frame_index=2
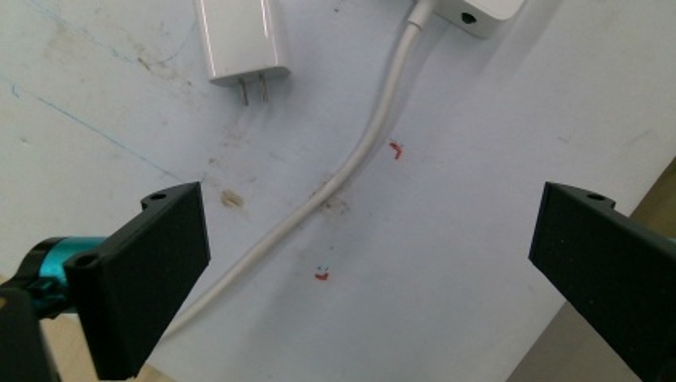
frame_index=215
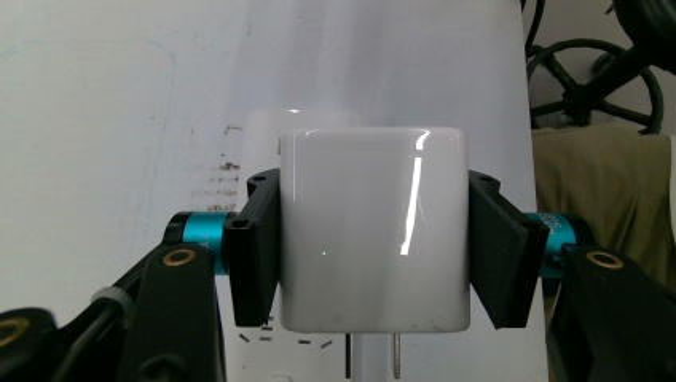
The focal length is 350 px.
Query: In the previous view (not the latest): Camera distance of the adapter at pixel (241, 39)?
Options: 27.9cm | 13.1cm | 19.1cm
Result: 19.1cm
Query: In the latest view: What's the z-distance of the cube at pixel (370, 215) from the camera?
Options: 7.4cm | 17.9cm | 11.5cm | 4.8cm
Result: 7.4cm
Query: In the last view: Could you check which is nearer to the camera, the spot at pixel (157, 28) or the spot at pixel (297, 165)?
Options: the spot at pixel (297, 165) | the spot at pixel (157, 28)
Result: the spot at pixel (297, 165)
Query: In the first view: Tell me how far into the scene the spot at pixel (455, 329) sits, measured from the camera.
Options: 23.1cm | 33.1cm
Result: 23.1cm
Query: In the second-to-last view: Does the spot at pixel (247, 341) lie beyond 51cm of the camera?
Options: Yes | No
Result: No
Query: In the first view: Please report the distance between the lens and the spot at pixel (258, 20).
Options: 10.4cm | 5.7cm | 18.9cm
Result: 18.9cm
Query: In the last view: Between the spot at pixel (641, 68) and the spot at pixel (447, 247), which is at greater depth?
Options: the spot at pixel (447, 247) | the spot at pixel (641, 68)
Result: the spot at pixel (641, 68)
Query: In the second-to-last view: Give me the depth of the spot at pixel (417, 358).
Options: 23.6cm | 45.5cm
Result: 23.6cm
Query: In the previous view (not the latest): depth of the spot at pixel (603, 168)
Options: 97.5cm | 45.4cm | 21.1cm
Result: 21.1cm
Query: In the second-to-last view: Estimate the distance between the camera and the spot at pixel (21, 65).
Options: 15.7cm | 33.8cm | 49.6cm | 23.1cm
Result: 23.1cm
